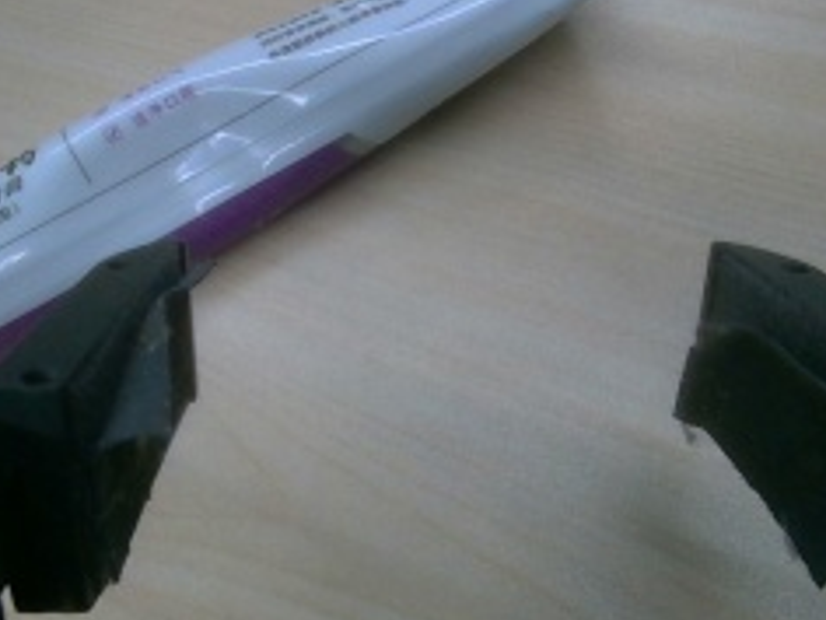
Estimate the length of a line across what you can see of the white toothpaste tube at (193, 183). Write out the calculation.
Actual size ≈ 3.4 cm
Edges: (145, 89), (225, 245)
Apparent size = √((225 − 145)² + (245 − 89)²) = 175 px
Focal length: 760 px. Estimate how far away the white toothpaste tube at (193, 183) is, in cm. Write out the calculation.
Depth = focal length × actual size / apparent size = 760 × 3.4 / 175 = 14.8 cm
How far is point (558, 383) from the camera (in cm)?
13.5
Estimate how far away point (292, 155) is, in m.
0.151
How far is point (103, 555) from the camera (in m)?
0.070
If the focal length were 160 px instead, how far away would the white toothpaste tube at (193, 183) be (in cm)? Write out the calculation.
Depth = focal length × actual size / apparent size = 160 × 3.4 / 175 = 3.1 cm
